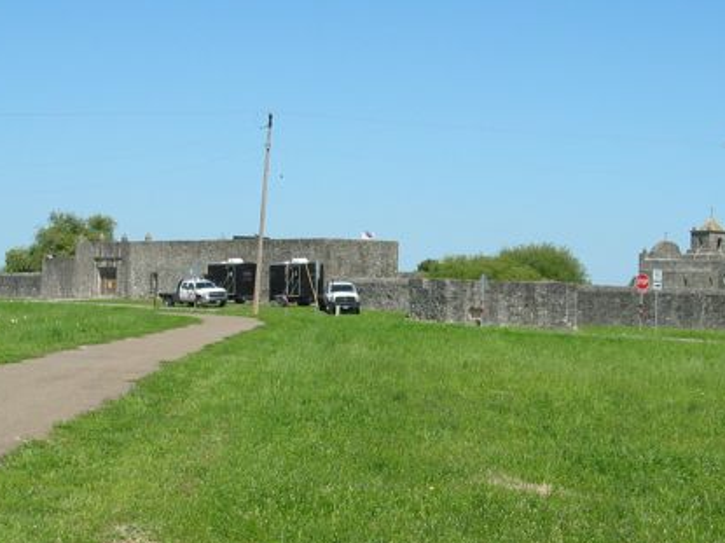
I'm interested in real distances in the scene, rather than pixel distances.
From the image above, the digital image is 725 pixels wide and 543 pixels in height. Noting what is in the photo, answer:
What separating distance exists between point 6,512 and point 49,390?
916 centimetres

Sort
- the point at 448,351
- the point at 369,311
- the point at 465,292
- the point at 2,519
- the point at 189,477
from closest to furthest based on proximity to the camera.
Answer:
1. the point at 2,519
2. the point at 189,477
3. the point at 448,351
4. the point at 465,292
5. the point at 369,311

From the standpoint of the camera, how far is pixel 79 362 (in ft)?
80.0

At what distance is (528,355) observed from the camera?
2957 cm

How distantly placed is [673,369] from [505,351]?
531cm

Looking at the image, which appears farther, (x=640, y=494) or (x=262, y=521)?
(x=640, y=494)

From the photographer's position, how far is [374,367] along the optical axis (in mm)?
24456

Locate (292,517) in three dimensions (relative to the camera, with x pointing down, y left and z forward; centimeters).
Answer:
(185, 52, 1018)

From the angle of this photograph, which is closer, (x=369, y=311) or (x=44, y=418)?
(x=44, y=418)

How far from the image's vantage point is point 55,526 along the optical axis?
9.66 meters

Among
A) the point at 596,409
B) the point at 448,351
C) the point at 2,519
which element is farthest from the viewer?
the point at 448,351

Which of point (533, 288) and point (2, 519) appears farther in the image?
point (533, 288)

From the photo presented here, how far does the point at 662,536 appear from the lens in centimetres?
1027

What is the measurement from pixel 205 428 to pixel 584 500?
5.14 meters

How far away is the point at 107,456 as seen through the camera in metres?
13.2

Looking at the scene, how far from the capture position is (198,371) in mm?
23391

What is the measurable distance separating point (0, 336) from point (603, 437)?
18.1 metres

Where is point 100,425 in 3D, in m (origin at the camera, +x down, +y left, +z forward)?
(1.73, 2.94, 15.28)

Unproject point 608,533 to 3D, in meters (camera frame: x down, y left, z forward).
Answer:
(2.00, -1.88, 10.35)

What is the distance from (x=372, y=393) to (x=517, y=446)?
4.78 meters

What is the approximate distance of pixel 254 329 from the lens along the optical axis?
40.7 metres

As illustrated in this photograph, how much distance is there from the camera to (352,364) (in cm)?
2496

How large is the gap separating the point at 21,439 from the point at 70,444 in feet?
1.86
